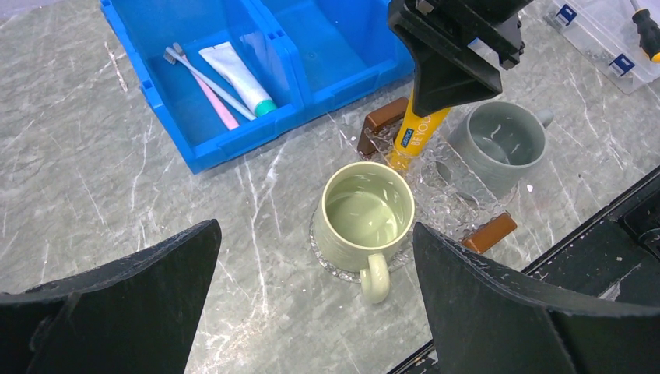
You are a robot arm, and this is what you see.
The surface at x=317, y=198 or the surface at x=266, y=344, which one's closer? Tell me briefly.
Answer:
The nearer one is the surface at x=266, y=344.
What is the Euclidean distance between the surface at x=266, y=344 and the surface at x=317, y=198? A rough figure will do. Tell me briefly.
Answer:
approx 17 cm
whether the surface at x=465, y=167 is farther from the viewer than the surface at x=542, y=40
Answer yes or no.
Answer:
No
Distance from the surface at x=469, y=345 to the surface at x=349, y=299? A rough figure will do. Tell me briefly.
Answer:
approx 30 cm
Which of these is closer to the viewer: the surface at x=469, y=345 or the surface at x=537, y=251? Tell me briefly.
Answer:
Closer: the surface at x=469, y=345
From this vantage point, how far off is the surface at x=349, y=299? A rough figure will do. Tell me briefly.
Answer:
The depth is 37 cm.
